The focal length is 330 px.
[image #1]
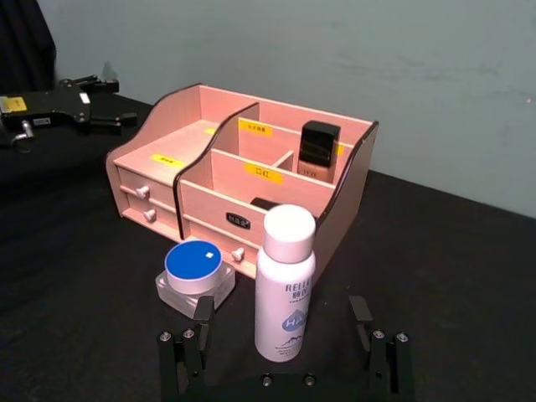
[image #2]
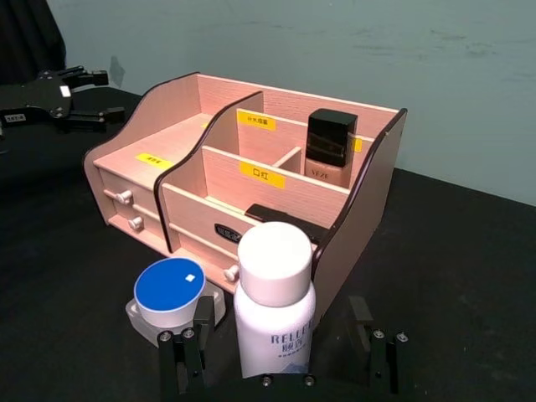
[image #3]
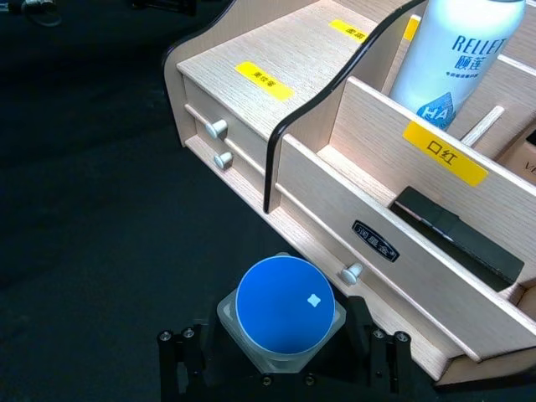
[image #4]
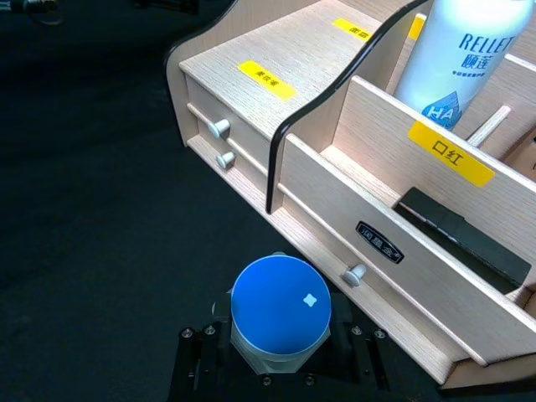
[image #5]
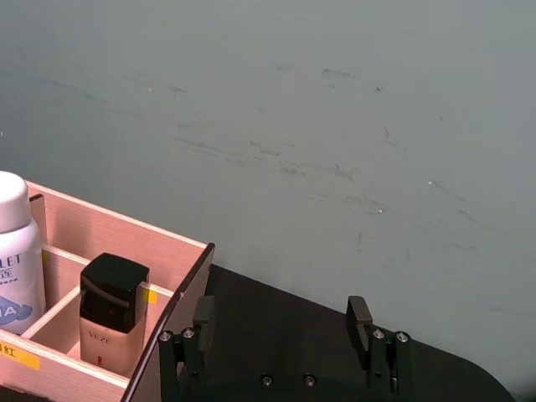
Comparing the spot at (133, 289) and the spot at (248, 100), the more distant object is the spot at (248, 100).
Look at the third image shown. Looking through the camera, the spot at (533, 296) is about 18.6 cm away.
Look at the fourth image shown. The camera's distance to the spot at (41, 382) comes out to 19.8 cm.
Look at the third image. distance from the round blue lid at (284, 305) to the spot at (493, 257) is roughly 12.3 cm
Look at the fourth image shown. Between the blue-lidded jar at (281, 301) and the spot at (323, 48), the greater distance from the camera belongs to the spot at (323, 48).
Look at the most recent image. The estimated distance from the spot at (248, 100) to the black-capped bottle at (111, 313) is 26.4 cm.
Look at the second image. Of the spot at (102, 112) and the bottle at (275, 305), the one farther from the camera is the spot at (102, 112).
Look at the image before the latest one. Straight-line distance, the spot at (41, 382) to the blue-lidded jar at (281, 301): 15.8 cm.
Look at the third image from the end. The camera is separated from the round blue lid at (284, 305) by 17.6 cm.
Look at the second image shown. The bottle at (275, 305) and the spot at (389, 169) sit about 22.9 cm from each other.
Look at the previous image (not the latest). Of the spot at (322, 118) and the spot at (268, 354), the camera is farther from the spot at (322, 118).
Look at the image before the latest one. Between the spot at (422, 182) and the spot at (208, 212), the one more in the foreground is the spot at (422, 182).
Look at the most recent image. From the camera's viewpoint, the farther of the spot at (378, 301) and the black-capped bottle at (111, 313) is the spot at (378, 301).
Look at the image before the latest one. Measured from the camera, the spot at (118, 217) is 26.2 cm away.
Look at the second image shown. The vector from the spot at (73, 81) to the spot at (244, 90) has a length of 21.8 cm.
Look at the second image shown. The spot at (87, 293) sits 31.3 cm from the camera.
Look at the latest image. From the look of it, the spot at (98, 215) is 29.2 cm from the camera.
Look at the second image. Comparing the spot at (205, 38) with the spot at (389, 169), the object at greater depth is the spot at (205, 38).
